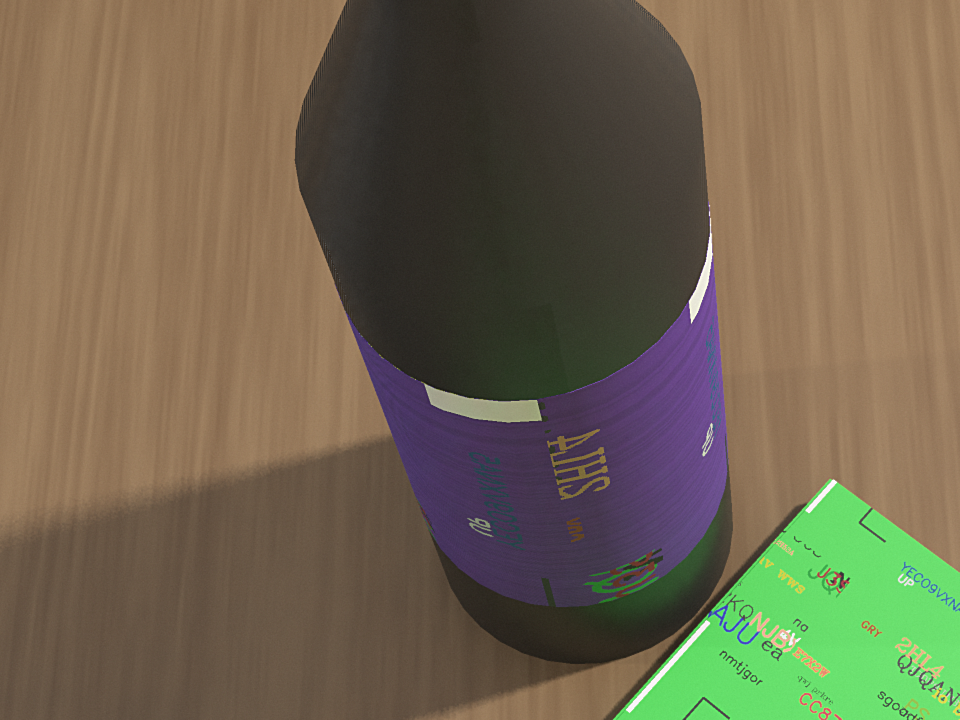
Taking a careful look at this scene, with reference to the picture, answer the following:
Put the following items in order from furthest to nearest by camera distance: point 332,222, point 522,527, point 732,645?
point 732,645 → point 522,527 → point 332,222

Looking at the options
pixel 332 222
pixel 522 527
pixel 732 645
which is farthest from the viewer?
pixel 732 645

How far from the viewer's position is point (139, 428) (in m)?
0.618

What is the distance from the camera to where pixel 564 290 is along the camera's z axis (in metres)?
0.406

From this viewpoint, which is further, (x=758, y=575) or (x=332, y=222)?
(x=758, y=575)

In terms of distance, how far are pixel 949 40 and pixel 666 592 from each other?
7.61 inches

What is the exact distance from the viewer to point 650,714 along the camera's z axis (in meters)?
0.552

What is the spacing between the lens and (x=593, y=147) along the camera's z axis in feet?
1.290

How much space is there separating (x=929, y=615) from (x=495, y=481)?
0.446ft

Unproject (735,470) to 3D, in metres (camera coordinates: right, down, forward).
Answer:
(0.066, 0.028, 0.591)

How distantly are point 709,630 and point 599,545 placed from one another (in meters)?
0.066

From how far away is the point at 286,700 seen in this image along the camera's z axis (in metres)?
0.578

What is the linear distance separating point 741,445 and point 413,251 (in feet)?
0.689

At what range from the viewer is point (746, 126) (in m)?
0.637

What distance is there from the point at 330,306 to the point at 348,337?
0.011m

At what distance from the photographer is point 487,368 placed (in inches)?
16.85

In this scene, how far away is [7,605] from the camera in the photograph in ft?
1.967

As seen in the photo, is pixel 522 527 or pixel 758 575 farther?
pixel 758 575

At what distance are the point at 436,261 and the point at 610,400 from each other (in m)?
0.061

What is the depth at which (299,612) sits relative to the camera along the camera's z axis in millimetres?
588

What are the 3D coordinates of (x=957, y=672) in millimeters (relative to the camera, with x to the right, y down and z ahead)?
(114, 74, 547)

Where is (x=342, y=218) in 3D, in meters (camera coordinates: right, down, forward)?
(-0.025, -0.025, 0.411)

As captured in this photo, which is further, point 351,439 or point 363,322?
point 351,439
